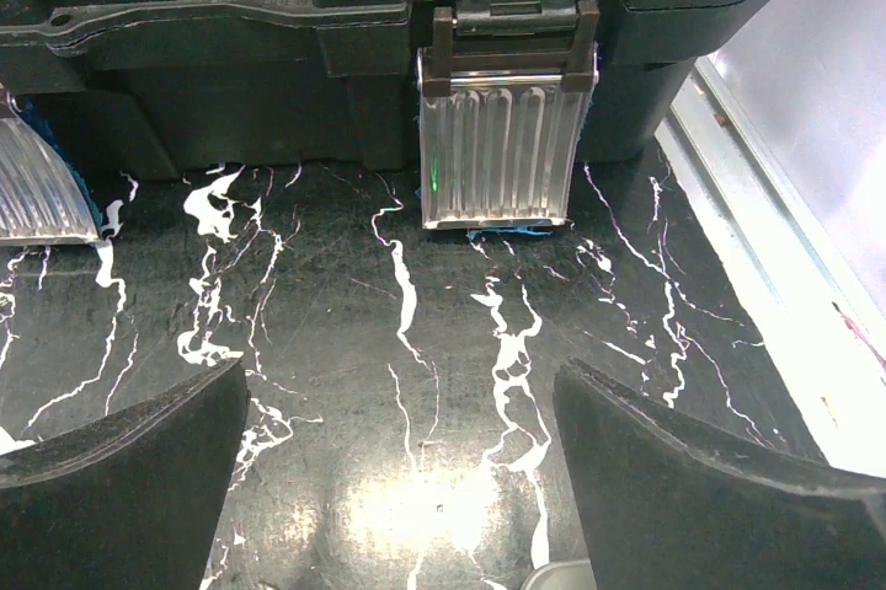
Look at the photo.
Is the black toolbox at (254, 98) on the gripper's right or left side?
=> Left
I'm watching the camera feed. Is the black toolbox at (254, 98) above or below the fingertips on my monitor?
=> Above
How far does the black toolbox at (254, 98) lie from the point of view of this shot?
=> 23.1 centimeters
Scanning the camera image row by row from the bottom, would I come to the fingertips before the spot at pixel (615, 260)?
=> Yes
